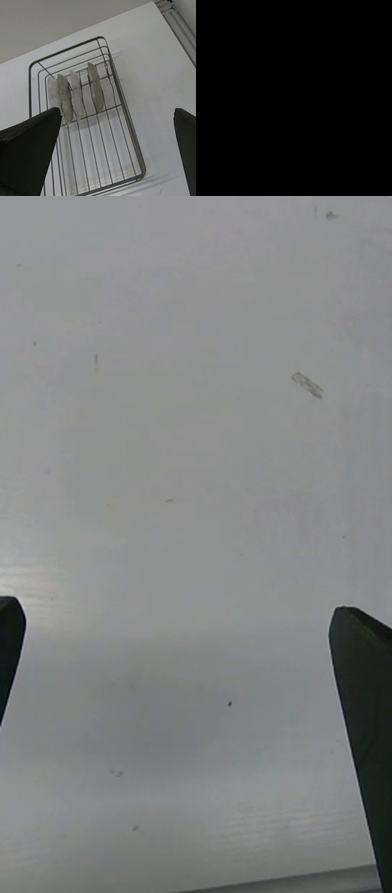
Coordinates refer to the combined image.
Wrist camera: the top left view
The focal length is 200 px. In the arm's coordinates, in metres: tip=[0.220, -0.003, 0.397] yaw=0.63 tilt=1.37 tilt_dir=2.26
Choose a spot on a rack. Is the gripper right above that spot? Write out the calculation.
Rack: at (127, 130)
Spot straight below the gripper: (162, 168)
Gap right in the image ≈ -0.085 m
Gap up in the image ≈ 0.097 m
Image right, in the arm's axes = (cos(yaw), sin(yaw)) = (cos(0.63), sin(0.63)) = (0.808, 0.589)
Image up, in the arm's axes = (-sin(yaw), cos(yaw)) = (-0.589, 0.808)
Move = gap right * image right + gap up * image up = -0.085 * (0.808, 0.589) + 0.097 * (-0.589, 0.808) = (-0.126, 0.028) m
New position = tip + move = (0.220, -0.003) + (-0.126, 0.028) = (0.094, 0.025) m
Length of the move = sqrt((-0.126)^2 + 0.028^2) = 0.129 m
Lined up (within 0.02 m)? 0.129 >= 0.02, so no
